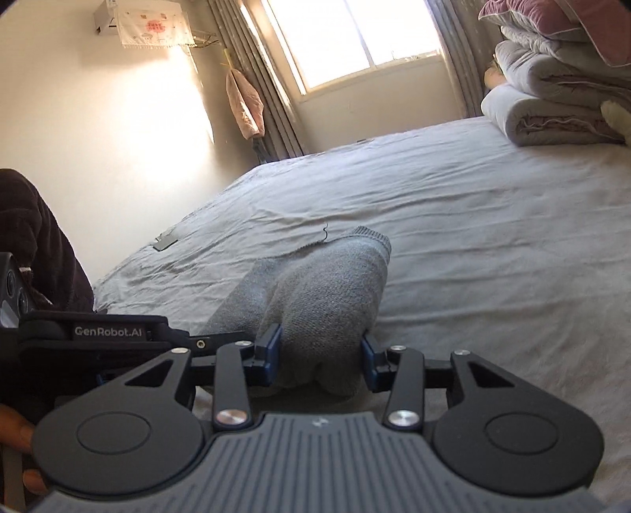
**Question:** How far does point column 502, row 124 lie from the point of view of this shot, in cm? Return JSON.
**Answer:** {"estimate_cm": 62.2}

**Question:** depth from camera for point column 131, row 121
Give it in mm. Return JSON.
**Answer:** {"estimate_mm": 1562}

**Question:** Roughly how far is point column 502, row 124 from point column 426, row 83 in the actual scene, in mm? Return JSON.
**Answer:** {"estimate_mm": 1819}

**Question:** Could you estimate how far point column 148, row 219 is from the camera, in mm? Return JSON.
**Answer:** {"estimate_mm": 1697}

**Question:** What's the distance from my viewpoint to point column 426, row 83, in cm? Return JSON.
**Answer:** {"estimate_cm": 200.2}

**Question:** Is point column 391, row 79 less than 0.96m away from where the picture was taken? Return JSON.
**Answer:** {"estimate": false}

